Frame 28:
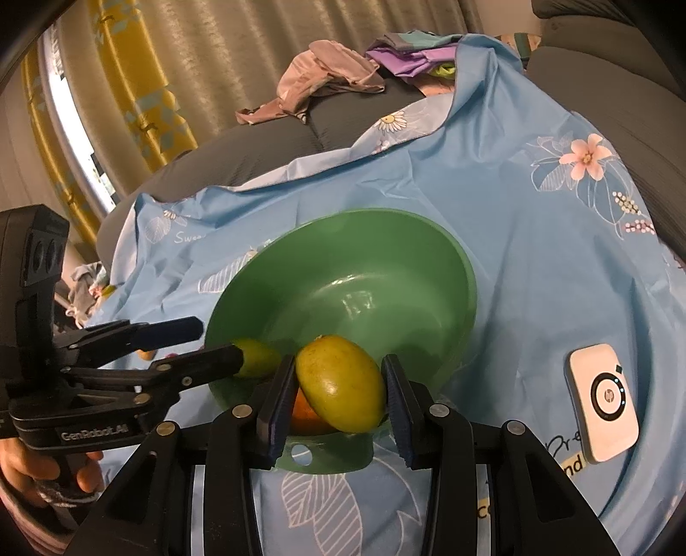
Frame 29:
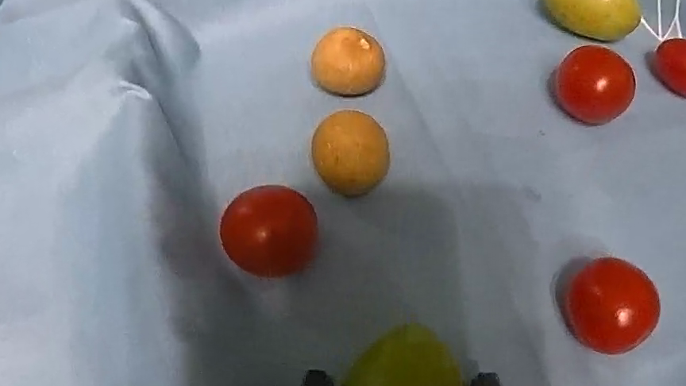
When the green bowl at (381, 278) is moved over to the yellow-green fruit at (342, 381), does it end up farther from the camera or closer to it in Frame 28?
Closer
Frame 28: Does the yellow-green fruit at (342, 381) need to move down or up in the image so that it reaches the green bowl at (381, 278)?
Up
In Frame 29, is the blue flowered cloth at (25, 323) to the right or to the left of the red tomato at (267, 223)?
Left
